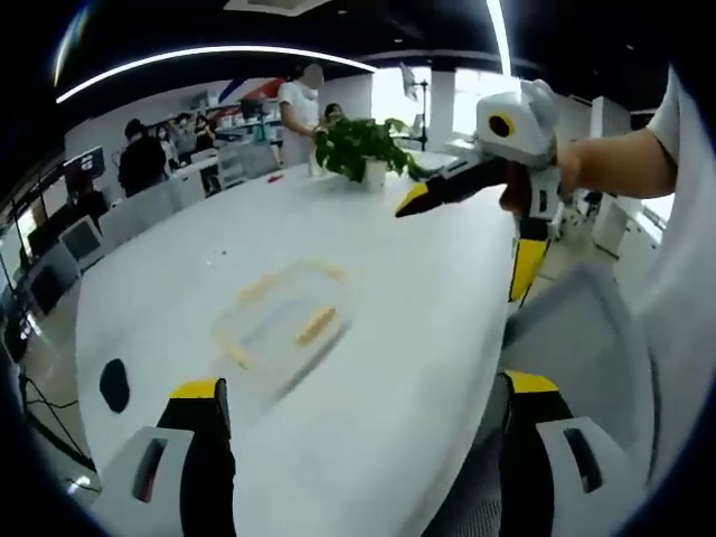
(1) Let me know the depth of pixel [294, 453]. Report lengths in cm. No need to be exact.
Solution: 19 cm.
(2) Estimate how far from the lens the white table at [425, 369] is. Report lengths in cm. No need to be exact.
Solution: 28 cm.
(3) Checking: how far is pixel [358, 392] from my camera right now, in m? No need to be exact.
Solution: 0.25 m.
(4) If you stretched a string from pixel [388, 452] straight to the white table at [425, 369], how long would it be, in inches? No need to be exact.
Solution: 5 in.
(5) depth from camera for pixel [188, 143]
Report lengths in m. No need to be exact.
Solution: 3.00 m.
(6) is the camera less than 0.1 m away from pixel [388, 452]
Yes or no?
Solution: No.
